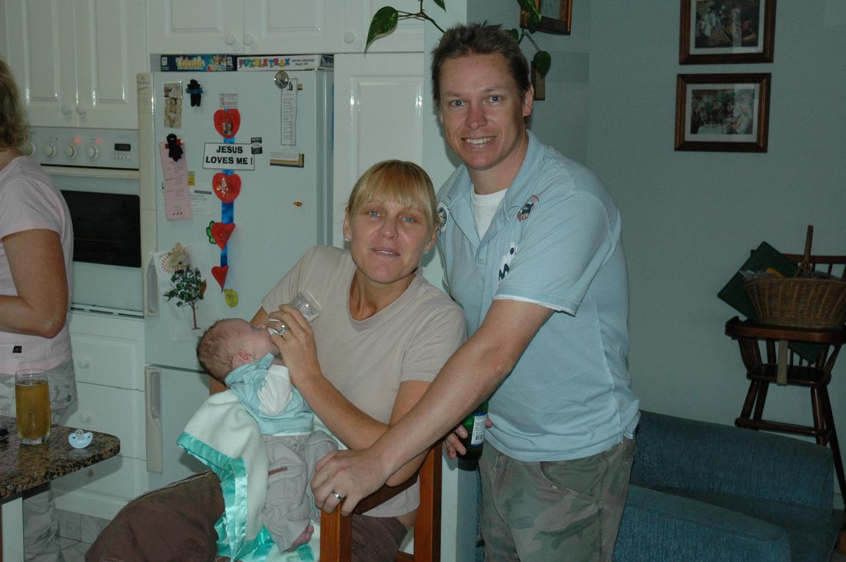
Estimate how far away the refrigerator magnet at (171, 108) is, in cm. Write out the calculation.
Opposite edges: (172, 82), (173, 128)
Physical span ≈ 17.6 cm
Span in the image = √((173 − 172)² + (128 − 82)²) = 46 px
Focal length ≈ 820 px
Depth = focal length × physical span ÷ span in the image = 820 × 17.6 ÷ 46 = 313.7 cm
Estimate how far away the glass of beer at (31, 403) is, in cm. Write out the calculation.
Opposite edges: (31, 370), (35, 444)
Physical span ≈ 15.1 cm
Span in the image = √((35 − 31)² + (444 − 370)²) = 74 px
Depth = focal length × physical span ÷ span in the image = 820 × 15.1 ÷ 74 = 167.3 cm
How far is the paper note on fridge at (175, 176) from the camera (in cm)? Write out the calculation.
Opposite edges: (166, 142), (174, 221)
Physical span ≈ 30.7 cm
Span in the image = √((174 − 166)² + (221 − 142)²) = 79 px
Depth = focal length × physical span ÷ span in the image = 820 × 30.7 ÷ 79 = 318.7 cm
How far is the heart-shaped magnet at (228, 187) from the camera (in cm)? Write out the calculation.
Opposite edges: (225, 173), (225, 203)
Physical span ≈ 11.2 cm
Span in the image = 203 − 173 = 30 px
Depth = focal length × physical span ÷ span in the image = 820 × 11.2 ÷ 30 = 306.1 cm
